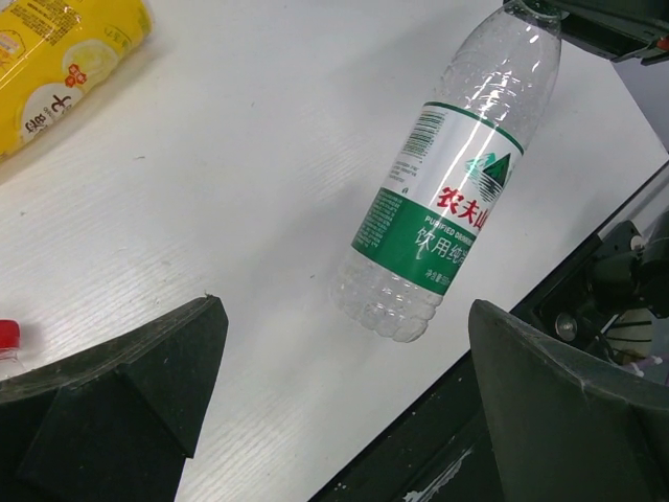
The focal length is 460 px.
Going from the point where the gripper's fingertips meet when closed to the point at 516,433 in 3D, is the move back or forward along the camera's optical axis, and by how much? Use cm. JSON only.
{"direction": "back", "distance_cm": 5.0}

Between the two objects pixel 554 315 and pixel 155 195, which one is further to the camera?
pixel 554 315

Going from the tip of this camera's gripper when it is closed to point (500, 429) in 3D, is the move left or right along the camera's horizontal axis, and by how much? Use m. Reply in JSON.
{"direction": "right", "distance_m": 0.038}

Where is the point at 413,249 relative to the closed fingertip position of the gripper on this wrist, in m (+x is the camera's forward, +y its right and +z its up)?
(0.080, 0.037, 0.019)

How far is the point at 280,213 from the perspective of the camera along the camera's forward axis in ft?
1.319

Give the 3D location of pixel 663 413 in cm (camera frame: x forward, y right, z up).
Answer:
(5.3, 4.1, -2.0)

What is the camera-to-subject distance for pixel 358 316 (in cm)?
24.4

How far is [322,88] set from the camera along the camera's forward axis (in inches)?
17.46

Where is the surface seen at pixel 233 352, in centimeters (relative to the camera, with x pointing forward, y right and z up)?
(36.4, -8.0, -8.1)

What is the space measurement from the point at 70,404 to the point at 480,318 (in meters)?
0.103

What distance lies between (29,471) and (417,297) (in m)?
0.193

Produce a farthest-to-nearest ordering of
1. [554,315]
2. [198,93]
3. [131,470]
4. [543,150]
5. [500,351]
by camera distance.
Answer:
[543,150], [554,315], [198,93], [500,351], [131,470]

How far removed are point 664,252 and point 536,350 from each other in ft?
1.262

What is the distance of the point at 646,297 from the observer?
0.415 m

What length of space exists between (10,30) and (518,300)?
0.476 m

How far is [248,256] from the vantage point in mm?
385

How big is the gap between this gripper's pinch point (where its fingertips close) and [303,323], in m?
0.244

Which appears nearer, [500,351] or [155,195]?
[500,351]

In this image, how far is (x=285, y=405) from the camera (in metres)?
0.368

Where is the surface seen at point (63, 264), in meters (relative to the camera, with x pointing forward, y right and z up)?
(0.340, -0.197, -0.010)

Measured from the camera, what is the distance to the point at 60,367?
89 millimetres

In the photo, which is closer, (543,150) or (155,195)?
(155,195)

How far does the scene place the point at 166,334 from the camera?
109 millimetres

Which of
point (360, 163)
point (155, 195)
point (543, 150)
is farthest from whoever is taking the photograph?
point (543, 150)

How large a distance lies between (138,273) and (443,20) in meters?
0.427

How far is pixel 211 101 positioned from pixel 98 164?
10.7 cm

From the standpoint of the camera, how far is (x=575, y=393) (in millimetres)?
73
